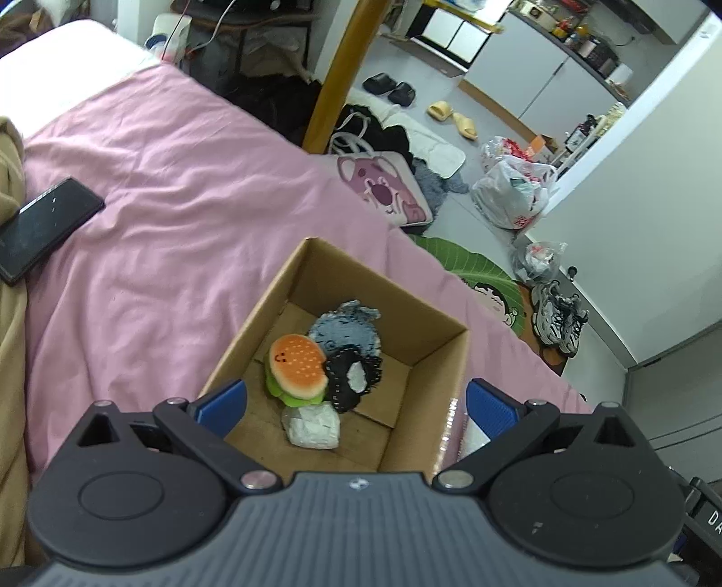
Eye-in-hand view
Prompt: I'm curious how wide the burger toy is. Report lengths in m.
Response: 0.042 meters

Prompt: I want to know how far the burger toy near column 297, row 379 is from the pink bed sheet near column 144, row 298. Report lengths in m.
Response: 0.158 meters

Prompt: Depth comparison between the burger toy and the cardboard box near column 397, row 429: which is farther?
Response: the cardboard box

